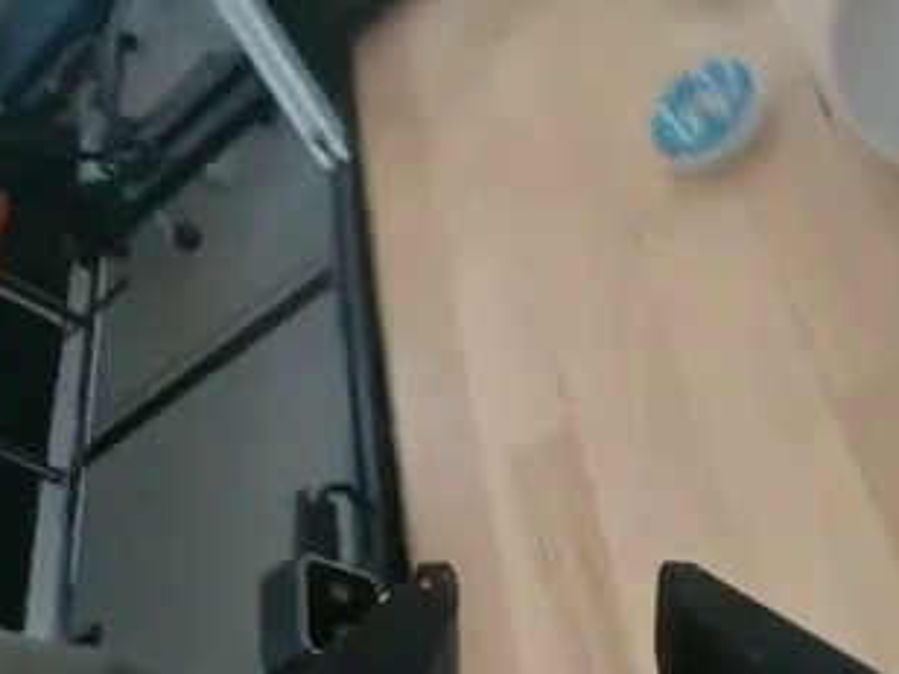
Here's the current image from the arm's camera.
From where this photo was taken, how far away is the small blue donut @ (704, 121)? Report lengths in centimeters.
Estimated at 38.6 centimeters.
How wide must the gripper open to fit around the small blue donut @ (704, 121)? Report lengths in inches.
roughly 1.8 inches
